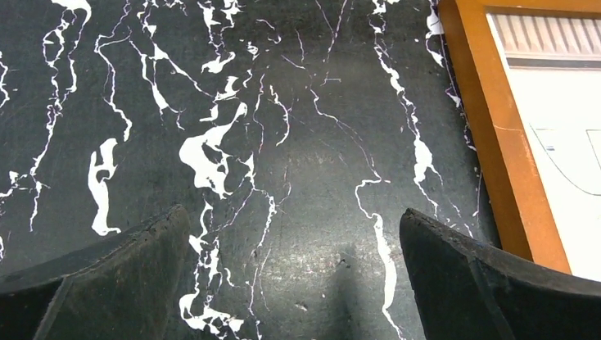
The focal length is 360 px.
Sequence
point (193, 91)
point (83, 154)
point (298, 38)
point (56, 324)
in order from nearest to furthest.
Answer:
point (56, 324) < point (83, 154) < point (193, 91) < point (298, 38)

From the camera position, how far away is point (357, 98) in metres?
0.221

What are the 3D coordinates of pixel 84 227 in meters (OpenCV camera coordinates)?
(-0.105, 0.028, 0.171)

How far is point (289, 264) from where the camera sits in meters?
0.178

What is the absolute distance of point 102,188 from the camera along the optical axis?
0.179m

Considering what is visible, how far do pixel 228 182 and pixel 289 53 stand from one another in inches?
3.71

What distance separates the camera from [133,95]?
201 millimetres

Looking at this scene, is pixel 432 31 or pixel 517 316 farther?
pixel 432 31

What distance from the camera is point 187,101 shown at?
0.204 meters

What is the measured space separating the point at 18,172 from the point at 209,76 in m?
0.111

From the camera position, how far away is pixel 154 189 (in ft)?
0.599

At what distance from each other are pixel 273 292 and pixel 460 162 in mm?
134

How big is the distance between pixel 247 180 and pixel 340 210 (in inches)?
2.06

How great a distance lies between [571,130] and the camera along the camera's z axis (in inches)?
8.67

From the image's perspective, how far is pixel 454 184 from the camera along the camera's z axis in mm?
207

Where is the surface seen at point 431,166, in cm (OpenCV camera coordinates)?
(7.7, -0.2, 21.0)

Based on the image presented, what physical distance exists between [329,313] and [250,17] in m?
0.187

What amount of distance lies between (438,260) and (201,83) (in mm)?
163

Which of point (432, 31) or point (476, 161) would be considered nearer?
point (476, 161)

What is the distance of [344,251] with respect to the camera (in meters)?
0.184

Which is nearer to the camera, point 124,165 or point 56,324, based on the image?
point 56,324

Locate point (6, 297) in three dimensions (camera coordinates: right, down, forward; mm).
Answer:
(-48, 21, 57)

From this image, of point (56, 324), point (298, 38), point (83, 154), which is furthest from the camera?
point (298, 38)
